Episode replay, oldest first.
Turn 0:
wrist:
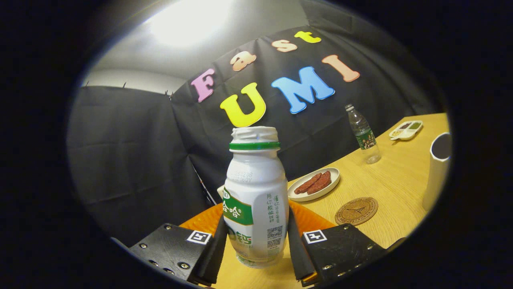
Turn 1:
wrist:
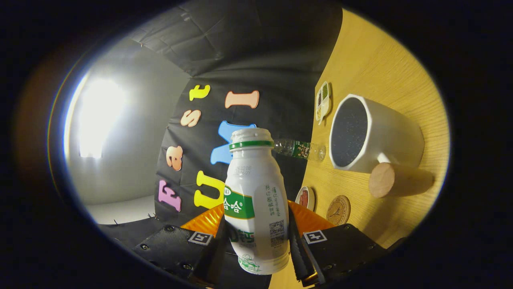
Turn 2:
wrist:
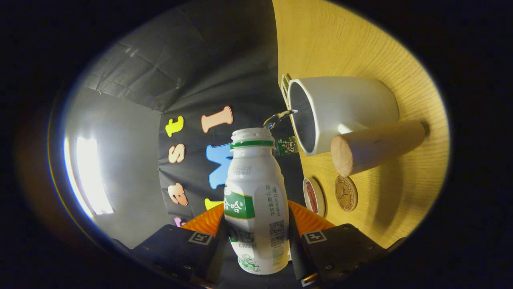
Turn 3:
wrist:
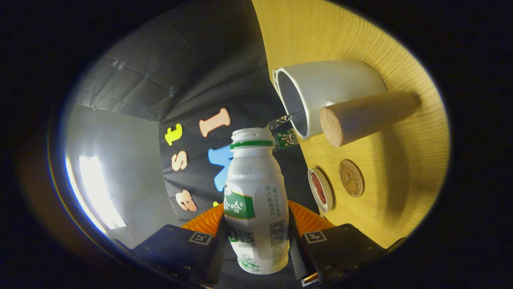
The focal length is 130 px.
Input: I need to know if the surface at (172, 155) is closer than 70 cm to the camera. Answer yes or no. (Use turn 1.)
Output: no
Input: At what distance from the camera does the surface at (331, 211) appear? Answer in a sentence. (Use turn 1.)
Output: By my estimate, the surface at (331, 211) is 22.8 cm from the camera.
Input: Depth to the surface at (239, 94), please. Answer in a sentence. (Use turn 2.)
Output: The camera is separated from the surface at (239, 94) by 94.9 cm.
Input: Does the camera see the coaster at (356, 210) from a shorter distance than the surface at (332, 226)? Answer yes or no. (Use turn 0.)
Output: no
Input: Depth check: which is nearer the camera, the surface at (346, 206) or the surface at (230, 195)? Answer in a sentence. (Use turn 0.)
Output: Of the surface at (346, 206) and the surface at (230, 195), nearest the camera position is the surface at (230, 195).
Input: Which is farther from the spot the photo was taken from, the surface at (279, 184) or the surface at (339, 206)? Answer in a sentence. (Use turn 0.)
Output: Of the surface at (279, 184) and the surface at (339, 206), the camera is farther from the surface at (339, 206).
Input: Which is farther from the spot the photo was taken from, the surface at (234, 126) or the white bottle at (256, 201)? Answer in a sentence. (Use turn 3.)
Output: Comparing the surface at (234, 126) with the white bottle at (256, 201), the object at greater depth is the surface at (234, 126).
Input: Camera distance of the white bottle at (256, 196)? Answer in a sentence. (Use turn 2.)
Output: The depth of the white bottle at (256, 196) is 8.9 cm.
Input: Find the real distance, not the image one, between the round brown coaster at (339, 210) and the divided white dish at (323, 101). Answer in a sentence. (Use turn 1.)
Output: The segment joining the round brown coaster at (339, 210) and the divided white dish at (323, 101) has a length of 45.0 cm.
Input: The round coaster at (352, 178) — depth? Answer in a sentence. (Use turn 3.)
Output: The round coaster at (352, 178) appears at a camera distance of 21.3 cm.
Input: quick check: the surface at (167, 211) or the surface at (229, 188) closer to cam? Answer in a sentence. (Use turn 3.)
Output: Depth-wise, of the surface at (167, 211) and the surface at (229, 188), the nearer is the surface at (229, 188).
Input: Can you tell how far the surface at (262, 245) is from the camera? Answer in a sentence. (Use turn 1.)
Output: Seen from the camera, the surface at (262, 245) lies at a depth of 8.0 cm.
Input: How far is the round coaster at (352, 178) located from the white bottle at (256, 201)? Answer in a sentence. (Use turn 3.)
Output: Between the round coaster at (352, 178) and the white bottle at (256, 201), the distance is 22.4 cm.
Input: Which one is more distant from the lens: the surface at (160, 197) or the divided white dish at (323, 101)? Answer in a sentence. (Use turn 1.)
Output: As for the surface at (160, 197) and the divided white dish at (323, 101), the farther away is the surface at (160, 197).
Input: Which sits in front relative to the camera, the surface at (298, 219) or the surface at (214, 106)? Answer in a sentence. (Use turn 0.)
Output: Of the surface at (298, 219) and the surface at (214, 106), the one in front from the camera's view is the surface at (298, 219).
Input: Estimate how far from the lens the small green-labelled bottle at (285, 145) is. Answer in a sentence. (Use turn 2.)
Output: The image puts the small green-labelled bottle at (285, 145) at a depth of 40.9 cm.
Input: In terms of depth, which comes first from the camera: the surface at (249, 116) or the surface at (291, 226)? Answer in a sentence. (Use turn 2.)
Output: The nearer to the camera, of the surface at (249, 116) and the surface at (291, 226), is the surface at (291, 226).
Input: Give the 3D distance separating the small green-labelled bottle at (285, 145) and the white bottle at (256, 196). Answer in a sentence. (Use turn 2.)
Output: The small green-labelled bottle at (285, 145) and the white bottle at (256, 196) are 33.5 cm apart.
